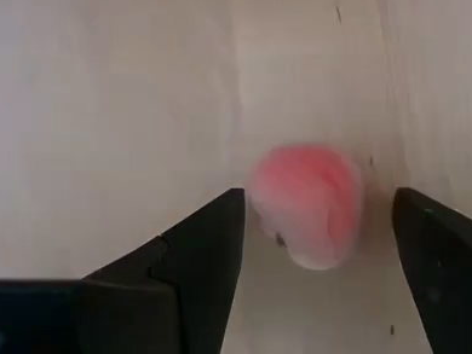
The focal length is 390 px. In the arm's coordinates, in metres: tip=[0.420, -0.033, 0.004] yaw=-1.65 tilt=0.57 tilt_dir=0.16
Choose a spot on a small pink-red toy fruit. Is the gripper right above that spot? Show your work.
Small pink-red toy fruit: pixel (309, 207)
Spot straight below the gripper: (323, 209)
Error right in the image ≈ -0.002 m
Error up in the image ≈ 0.000 m
Image right, in the arm's axes = (cos(yaw), sin(yaw)) = (cos(-1.65), sin(-1.65)) = (-0.079, -0.997)
Image up, in the arm's axes = (-sin(yaw), cos(yaw)) = (0.997, -0.079)
Move = error right × image right + error up × image up = -0.002 × (-0.079, -0.997) + 0.000 × (0.997, -0.079) = (0.000, 0.002) m
Goal = tip + move = (0.420, -0.033) + (0.000, 0.002) = (0.420, -0.031) m
Distance to move = √(0.000² + 0.002²) = 0.002 m
Lined up (within 0.02 m)? 0.002 < 0.02, so yes
